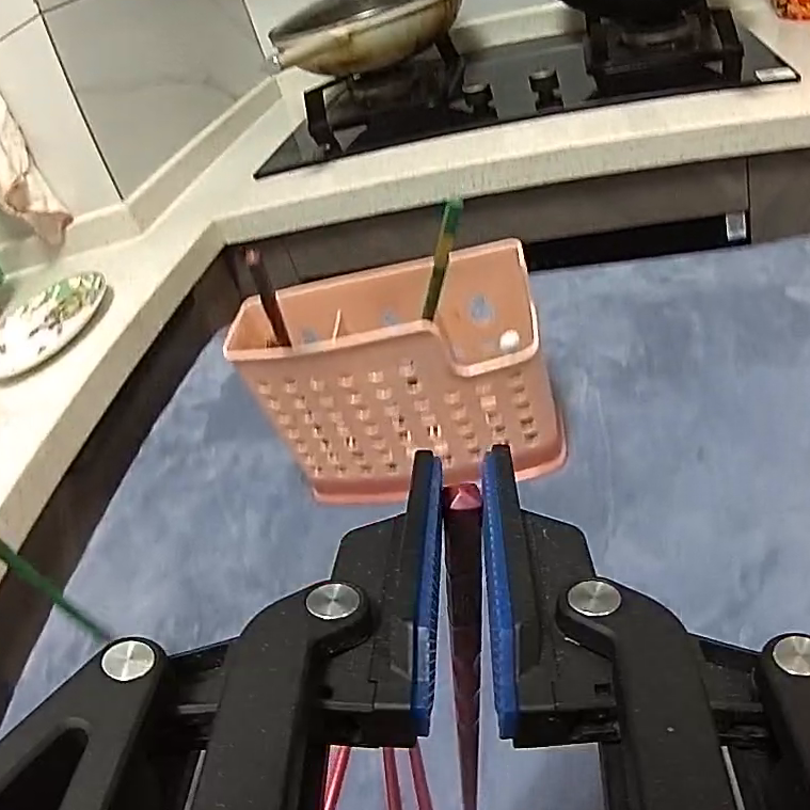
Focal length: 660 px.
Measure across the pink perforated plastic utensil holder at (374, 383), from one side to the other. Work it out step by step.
Physical size ≈ 12.8 cm
Opposite edges: (367, 271), (410, 466)
Size in the image = sqrt((410 - 367)^2 + (466 - 271)^2) = 200 px
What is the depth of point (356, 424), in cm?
40.8
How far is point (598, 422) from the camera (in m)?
0.459
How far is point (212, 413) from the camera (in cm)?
58.2
